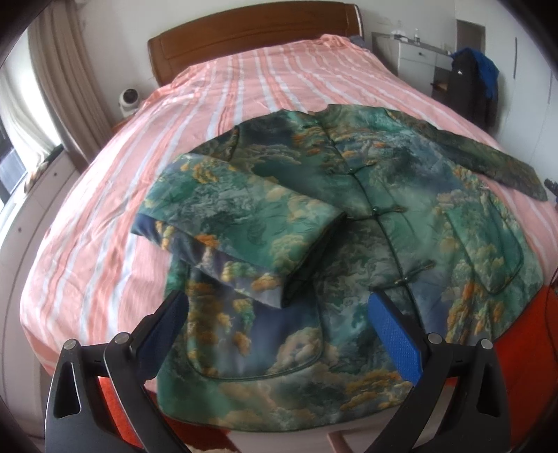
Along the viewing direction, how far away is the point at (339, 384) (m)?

0.157 m

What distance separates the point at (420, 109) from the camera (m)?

0.526 m

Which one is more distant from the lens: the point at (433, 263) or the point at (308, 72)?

the point at (308, 72)

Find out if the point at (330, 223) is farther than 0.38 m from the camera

no

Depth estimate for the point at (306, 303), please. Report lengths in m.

0.205 m

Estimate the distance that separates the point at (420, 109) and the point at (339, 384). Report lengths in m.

0.797 m

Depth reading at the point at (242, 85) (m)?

0.906 m

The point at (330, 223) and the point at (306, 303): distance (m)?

0.089 m

